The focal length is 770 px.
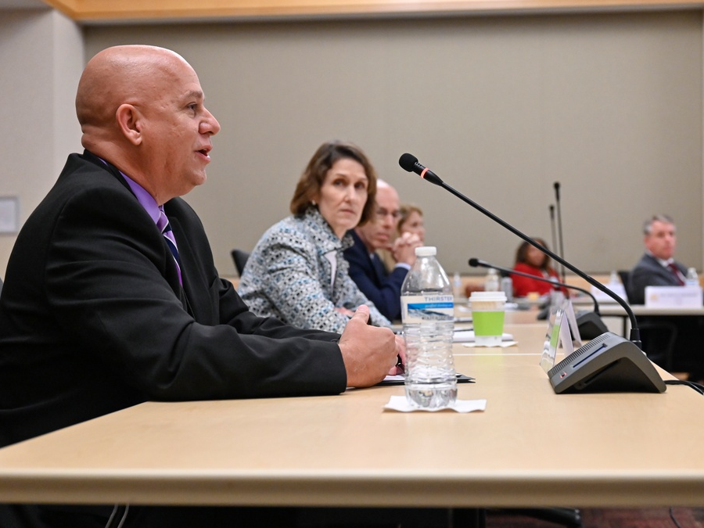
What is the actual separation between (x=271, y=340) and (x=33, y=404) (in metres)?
0.38

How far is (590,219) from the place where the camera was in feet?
23.6

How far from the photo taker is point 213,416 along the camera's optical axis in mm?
1015

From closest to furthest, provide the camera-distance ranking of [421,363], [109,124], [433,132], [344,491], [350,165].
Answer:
[344,491] < [421,363] < [109,124] < [350,165] < [433,132]

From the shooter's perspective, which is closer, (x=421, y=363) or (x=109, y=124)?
(x=421, y=363)

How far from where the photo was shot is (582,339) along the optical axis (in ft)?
6.85

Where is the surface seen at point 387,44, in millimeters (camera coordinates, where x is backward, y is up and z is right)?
(-7292, 2092, 338)

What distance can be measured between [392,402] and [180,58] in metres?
0.85

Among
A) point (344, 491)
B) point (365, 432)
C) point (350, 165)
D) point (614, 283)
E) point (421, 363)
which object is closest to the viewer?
point (344, 491)

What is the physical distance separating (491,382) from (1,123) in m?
6.47

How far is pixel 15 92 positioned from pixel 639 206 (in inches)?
226

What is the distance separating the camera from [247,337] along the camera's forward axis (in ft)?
3.89

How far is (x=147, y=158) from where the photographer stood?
1451 mm

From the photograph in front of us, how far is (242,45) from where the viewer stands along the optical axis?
7.35 metres

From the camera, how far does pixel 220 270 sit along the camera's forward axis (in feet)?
24.4

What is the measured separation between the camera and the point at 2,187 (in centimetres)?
674

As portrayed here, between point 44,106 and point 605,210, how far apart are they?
203 inches

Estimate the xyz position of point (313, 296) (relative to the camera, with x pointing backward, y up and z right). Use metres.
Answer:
(-2.24, -0.09, -0.11)

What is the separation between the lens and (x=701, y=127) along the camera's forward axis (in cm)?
711

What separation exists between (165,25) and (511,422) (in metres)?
7.17

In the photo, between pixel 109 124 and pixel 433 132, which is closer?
pixel 109 124

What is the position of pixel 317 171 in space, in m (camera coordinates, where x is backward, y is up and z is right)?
(-2.71, 0.33, -0.12)

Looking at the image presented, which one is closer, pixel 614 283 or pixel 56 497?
pixel 56 497
